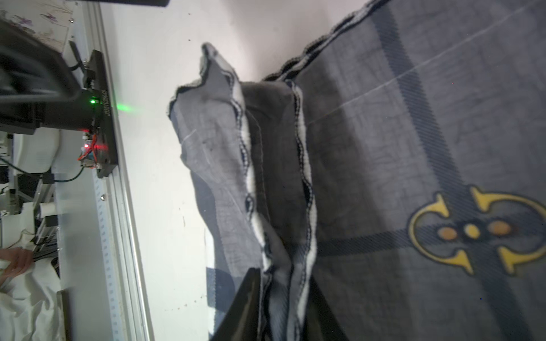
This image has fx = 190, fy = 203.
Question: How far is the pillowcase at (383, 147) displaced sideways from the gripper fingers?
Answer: Right 51 millimetres

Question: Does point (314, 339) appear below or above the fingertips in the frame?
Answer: Below

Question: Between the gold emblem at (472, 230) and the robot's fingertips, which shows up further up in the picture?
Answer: The gold emblem at (472, 230)

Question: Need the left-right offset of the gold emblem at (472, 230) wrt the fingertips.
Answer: Right 77 millimetres

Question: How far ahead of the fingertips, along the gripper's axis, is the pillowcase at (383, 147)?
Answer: 23 millimetres

